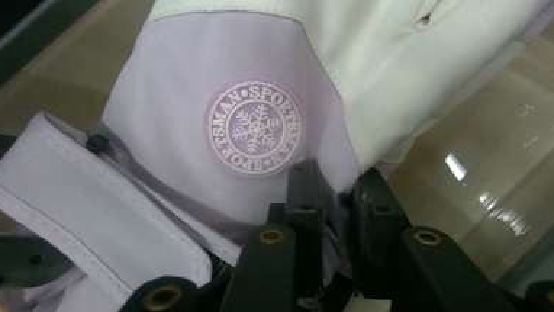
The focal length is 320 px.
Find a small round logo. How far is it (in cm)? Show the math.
Pixel: (254, 121)
Endpoints: (243, 81), (266, 174)
Size in the image = √((266 - 243)² + (174 - 81)²) = 96 px
Real size ≈ 2.7 cm
Depth = focal length × real size / size in the image = 320 × 2.7 / 96 = 9.0 cm
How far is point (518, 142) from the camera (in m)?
0.15
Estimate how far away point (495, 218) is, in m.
0.14
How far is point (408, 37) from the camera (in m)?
0.09
